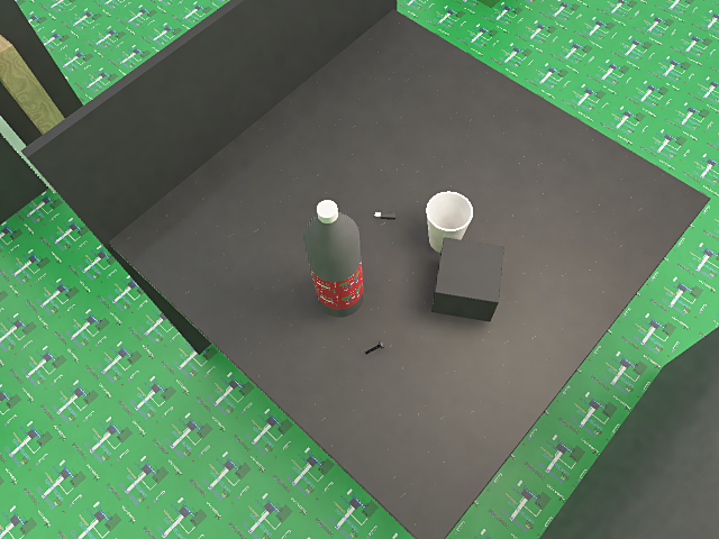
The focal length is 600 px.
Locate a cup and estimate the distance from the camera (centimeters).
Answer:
(447, 217), 116.8 centimeters

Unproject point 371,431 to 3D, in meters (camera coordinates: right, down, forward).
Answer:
(0.020, 0.279, 1.028)

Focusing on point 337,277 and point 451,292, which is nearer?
point 337,277

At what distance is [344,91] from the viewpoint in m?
1.372

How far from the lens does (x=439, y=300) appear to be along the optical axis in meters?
1.066

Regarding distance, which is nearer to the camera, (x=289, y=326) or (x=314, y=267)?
(x=314, y=267)

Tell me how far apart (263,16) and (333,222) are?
52.9 cm

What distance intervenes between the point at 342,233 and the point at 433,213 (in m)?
0.301

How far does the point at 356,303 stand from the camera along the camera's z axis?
43.32 inches

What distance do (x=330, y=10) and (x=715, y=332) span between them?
1.189 metres

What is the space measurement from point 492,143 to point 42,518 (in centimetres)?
154.6

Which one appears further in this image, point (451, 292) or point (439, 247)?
point (439, 247)

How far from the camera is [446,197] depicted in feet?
3.667

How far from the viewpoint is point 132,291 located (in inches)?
76.54

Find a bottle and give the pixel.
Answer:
(335, 259)

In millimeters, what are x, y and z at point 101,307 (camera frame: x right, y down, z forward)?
(-830, 121, 1923)

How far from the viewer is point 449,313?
111.1cm

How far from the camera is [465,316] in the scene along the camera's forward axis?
3.628ft

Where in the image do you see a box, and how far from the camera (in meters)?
(469,280), 1.047 meters

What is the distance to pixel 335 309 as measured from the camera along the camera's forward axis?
42.94 inches
